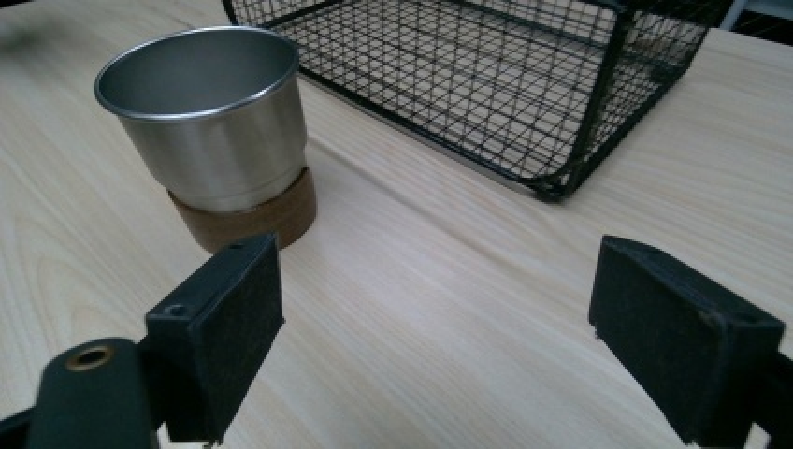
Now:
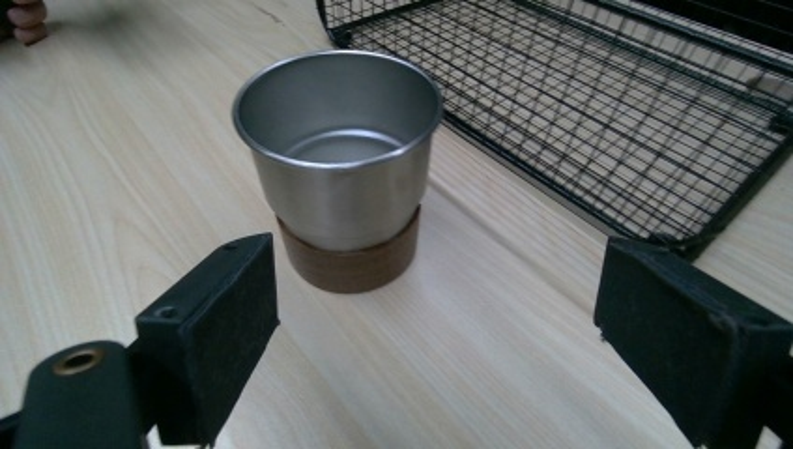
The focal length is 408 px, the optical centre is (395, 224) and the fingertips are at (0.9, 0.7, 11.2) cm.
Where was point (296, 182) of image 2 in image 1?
[170, 141]
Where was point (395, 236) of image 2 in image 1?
[282, 193]
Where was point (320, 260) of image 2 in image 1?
[211, 225]
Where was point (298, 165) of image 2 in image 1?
[165, 120]
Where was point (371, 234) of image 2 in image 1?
[252, 190]
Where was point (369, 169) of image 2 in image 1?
[233, 114]
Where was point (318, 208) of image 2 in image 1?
[196, 166]
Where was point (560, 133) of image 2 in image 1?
[456, 100]
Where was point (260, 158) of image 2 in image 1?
[130, 122]
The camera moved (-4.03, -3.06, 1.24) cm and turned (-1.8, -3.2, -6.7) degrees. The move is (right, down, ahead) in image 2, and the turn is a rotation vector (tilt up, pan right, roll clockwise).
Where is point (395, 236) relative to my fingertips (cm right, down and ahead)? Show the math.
Match in image 1: (282, 193)
Lens distortion: small
With the camera's turn undone = (282, 193) rotated by (1.8, 3.2, 6.7) degrees = (311, 169)
Shift in x = 311 - 395 = -84 px
Pixels from centre = 311 - 395 = -84 px
Depth = (focal length * move right - pixels from centre * move ahead) / shift = (408 * (-4.03) - (-84) * 1.24) / (-84) = (-1644.24 - (-104.16)) / (-84) = -1540.08 / (-84) = 18.3 cm
Right of the camera = (x - centre x) * depth / focal length = (395 - 395) * 18.3 / 408 = 0.0 cm
Down from the camera = (y - centre y) * depth / focal length = (236 - 224) * 18.3 / 408 = 0.5 cm
From the fingertips = (right, down, depth) - fingertips = (0.0, 0.5, 18.3) - (0.9, 0.7, 11.2) = (-0.9, -0.2, 7.1) cm
Would the fingertips close on that exact spot? no
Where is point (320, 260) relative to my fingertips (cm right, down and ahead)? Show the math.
Match in image 1: (211, 225)
Lens distortion: small
With the camera's turn undone = (211, 225) rotated by (1.8, 3.2, 6.7) degrees = (239, 193)
Shift in x = 239 - 320 = -81 px
Pixels from centre = 239 - 395 = -156 px
Depth = (focal length * move right - pixels from centre * move ahead) / shift = (408 * (-4.03) - (-156) * 1.24) / (-81) = (-1644.24 - (-193.44)) / (-81) = -1450.8 / (-81) = 17.9 cm
Right of the camera = (x - centre x) * depth / focal length = (320 - 395) * 17.9 / 408 = -3.3 cm
Down from the camera = (y - centre y) * depth / focal length = (260 - 224) * 17.9 / 408 = 1.6 cm
From the fingertips = (right, down, depth) - fingertips = (-3.3, 1.6, 17.9) - (0.9, 0.7, 11.2) = (-4.2, 0.9, 6.7) cm
Would the fingertips close on that exact spot? no
